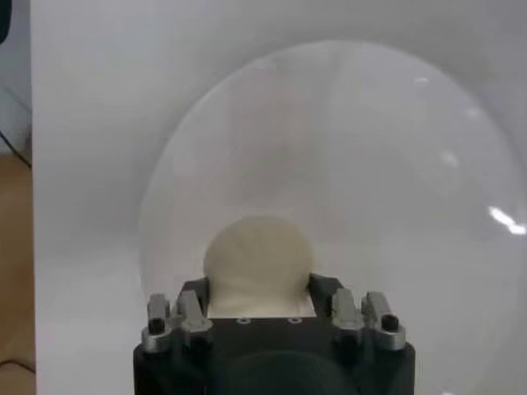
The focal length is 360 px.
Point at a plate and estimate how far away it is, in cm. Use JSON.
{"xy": [403, 172], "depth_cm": 29.1}
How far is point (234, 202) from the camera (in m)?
0.277
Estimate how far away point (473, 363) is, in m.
0.298
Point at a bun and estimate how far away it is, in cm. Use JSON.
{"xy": [258, 252], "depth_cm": 22.9}
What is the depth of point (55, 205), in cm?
26.9
